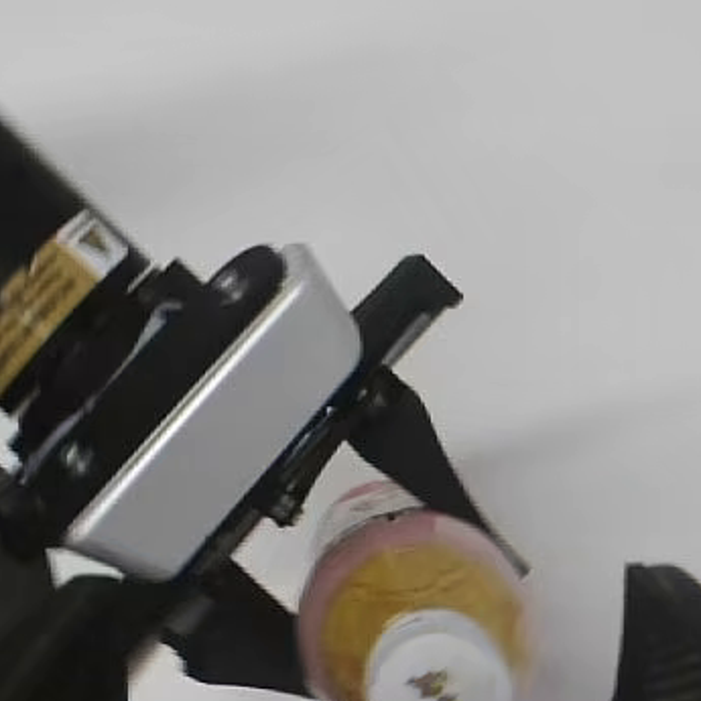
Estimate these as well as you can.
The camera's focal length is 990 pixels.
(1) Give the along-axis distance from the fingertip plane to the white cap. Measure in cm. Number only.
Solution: 5.6
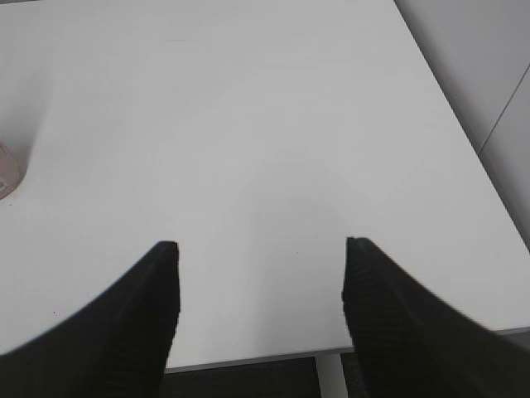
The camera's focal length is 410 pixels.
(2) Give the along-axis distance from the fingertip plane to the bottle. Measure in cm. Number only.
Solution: 28.1
